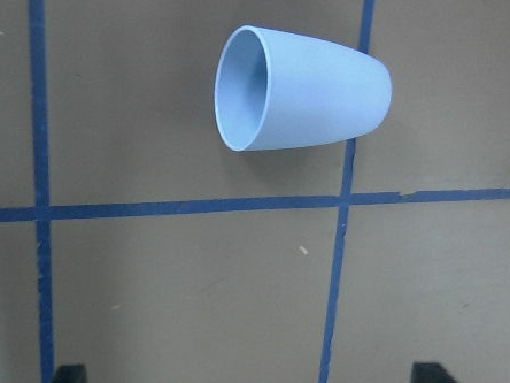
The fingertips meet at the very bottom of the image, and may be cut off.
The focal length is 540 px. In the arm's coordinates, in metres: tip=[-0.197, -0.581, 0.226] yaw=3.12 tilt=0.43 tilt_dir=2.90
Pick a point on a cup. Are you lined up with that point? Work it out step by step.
Cup: pixel (290, 90)
Where the gripper would land: (88, 209)
Gap right in the picture ≈ 0.112 m
Gap up in the picture ≈ 0.078 m
Picture right, in the arm's axes = (cos(yaw), sin(yaw)) = (cos(3.12), sin(3.12)) = (-1.000, 0.022)
Picture up, in the arm's axes = (-sin(yaw), cos(yaw)) = (-0.022, -1.000)
Move = gap right × picture right + gap up × picture up = 0.112 × (-1.000, 0.022) + 0.078 × (-0.022, -1.000) = (-0.114, -0.076) m
New position = tip + move = (-0.197, -0.581) + (-0.114, -0.076) = (-0.311, -0.657) m
Distance to move = √((-0.114)² + (-0.076)²) = 0.137 m
Lined up (within 0.02 m)? 0.137 ≥ 0.02, so no
